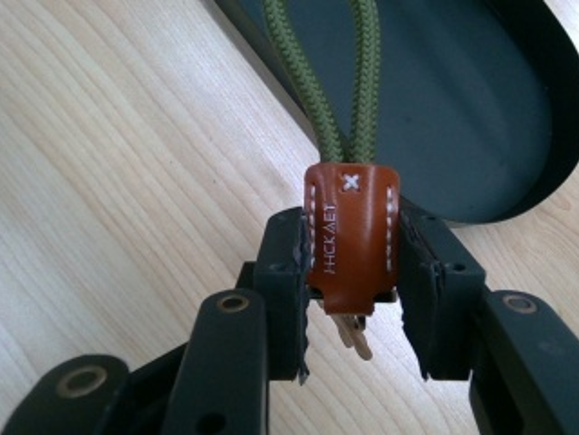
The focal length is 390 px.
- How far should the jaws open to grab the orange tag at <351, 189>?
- approx. 2 cm
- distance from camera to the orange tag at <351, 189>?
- approx. 9 cm
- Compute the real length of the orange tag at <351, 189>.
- approx. 4 cm
